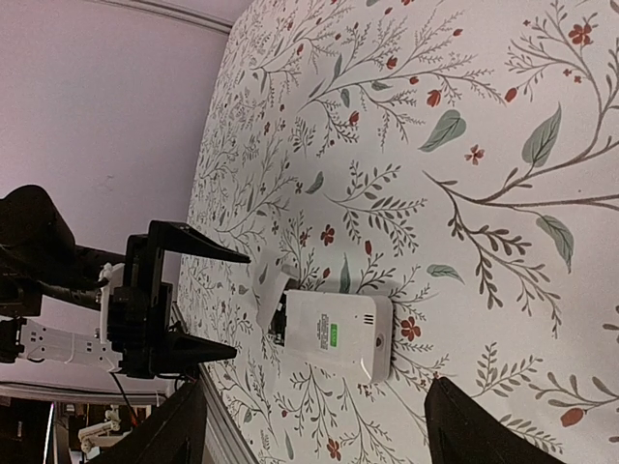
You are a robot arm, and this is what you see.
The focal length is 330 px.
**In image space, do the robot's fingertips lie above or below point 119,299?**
below

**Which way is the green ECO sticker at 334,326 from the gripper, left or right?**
right

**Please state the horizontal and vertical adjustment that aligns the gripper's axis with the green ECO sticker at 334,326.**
right: 14 mm, then down: 57 mm

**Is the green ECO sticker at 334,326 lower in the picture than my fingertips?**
no

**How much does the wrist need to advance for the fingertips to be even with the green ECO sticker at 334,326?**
101 mm

